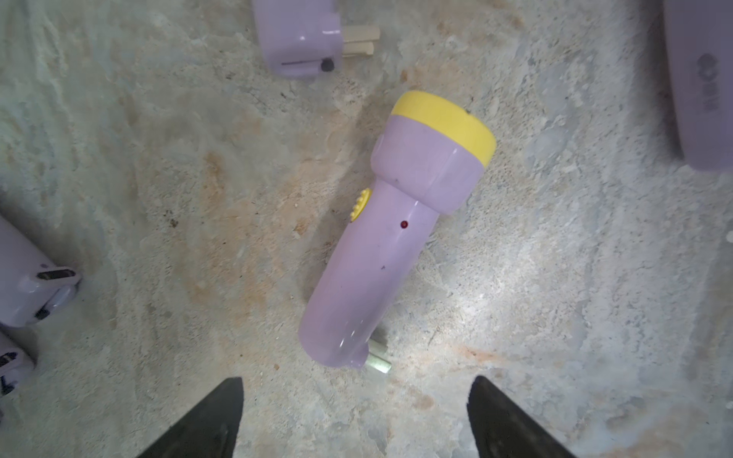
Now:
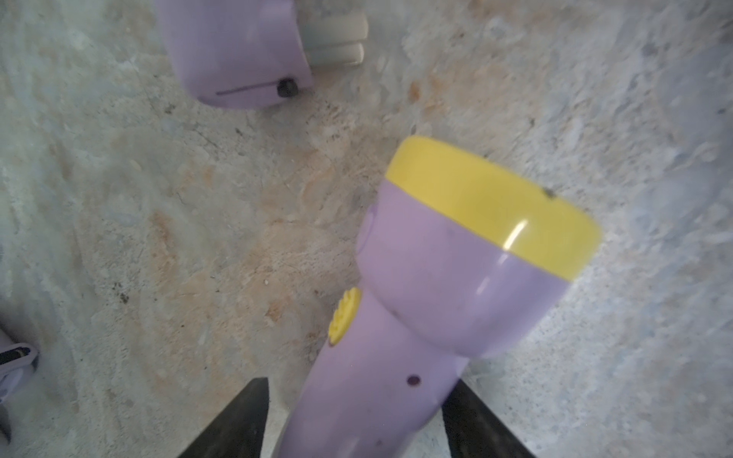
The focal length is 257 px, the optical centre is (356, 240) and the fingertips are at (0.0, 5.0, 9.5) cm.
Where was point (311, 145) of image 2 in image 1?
[335, 106]
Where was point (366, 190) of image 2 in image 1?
[371, 138]
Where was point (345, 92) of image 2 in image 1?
[360, 73]
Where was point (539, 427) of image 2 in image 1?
[477, 296]
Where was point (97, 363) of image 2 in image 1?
[141, 281]
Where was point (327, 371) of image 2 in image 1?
[352, 231]
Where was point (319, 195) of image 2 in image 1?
[339, 141]
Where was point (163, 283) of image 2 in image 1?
[211, 208]
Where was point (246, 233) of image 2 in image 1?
[283, 168]
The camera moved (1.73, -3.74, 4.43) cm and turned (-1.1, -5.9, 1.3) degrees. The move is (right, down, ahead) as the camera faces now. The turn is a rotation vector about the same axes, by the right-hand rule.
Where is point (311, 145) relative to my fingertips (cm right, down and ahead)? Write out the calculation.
In image 1: (335, 106)
Lens distortion: small
With the camera's turn undone = (335, 106) rotated by (1.1, 5.9, -1.3) degrees = (358, 100)
Parallax in x = 358 - 311 = 47 px
Pixels from centre = 358 - 356 = 2 px
Depth = (focal length · move right - pixels from centre · move ahead) / parallax = (257 · 1.73 - 2 · 4.43) / 47 = (444.61 - 8.86) / 47 = 435.75 / 47 = 9.3 cm
Right of the camera ≈ -1.6 cm
Down from the camera ≈ -3.2 cm
From the fingertips = (right, down, depth) - fingertips = (-1.6, -3.2, 9.3) - (0.0, 5.0, 9.5) = (-1.6, -8.2, -0.2) cm
Is that point where the fingertips would close? no
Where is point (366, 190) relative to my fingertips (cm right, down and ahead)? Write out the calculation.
In image 1: (371, 138)
Lens distortion: small, but non-square pixels can throw off triangulation
Depth ≈ 8.9 cm
Right of the camera = (x - centre x) · depth / focal length = (366 - 356) · 8.9 / 257 = 0.3 cm
Down from the camera = (y - centre y) · depth / focal length = (190 - 240) · 8.9 / 257 = -1.7 cm
From the fingertips = (right, down, depth) - fingertips = (0.3, -1.7, 8.9) - (0.0, 5.0, 9.5) = (0.3, -6.7, -0.6) cm
Is that point where the fingertips would close? no
